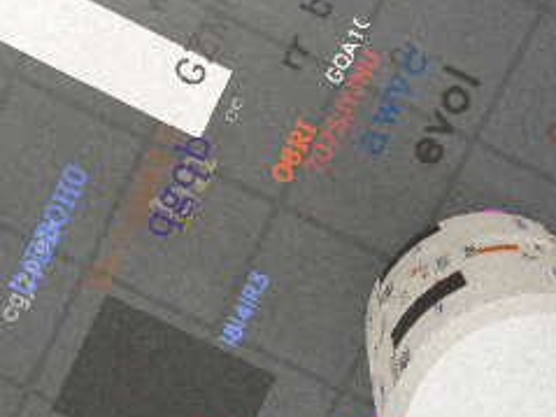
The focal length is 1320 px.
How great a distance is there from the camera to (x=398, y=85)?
1.320ft

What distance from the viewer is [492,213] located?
402mm

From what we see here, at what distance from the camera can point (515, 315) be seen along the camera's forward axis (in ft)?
0.989

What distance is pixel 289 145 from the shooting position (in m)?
0.407
